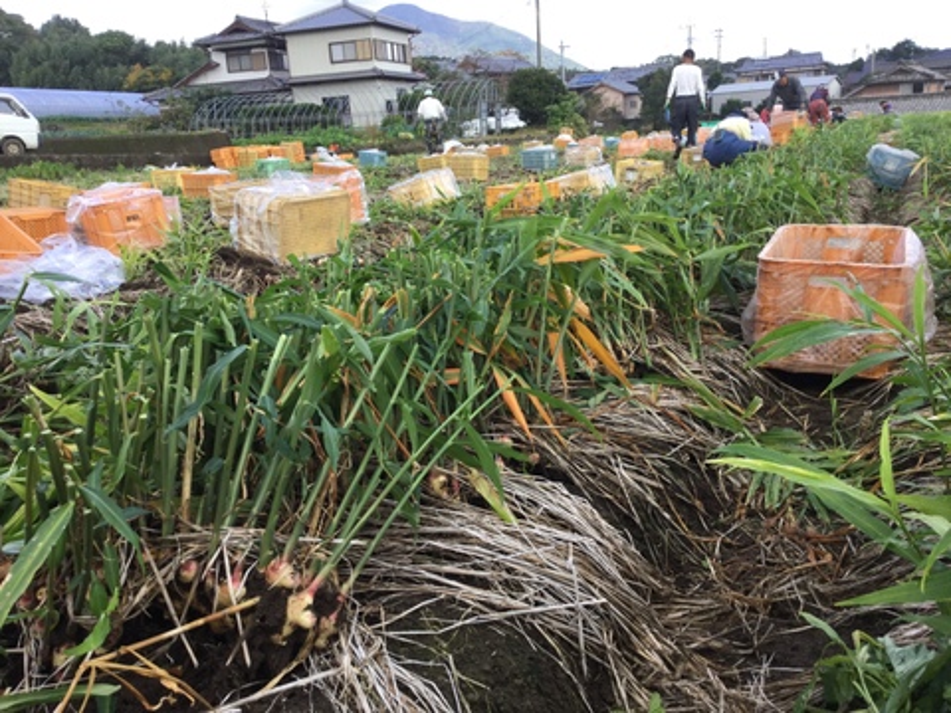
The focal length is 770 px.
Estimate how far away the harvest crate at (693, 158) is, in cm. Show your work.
Endpoints: (677, 160), (705, 160)
True size: about 33.5 cm
Size in pixels = 705 - 677 = 28 px
Distance from the camera = focal length * true size / size in pixels = 770 * 33.5 / 28 = 921.2 cm
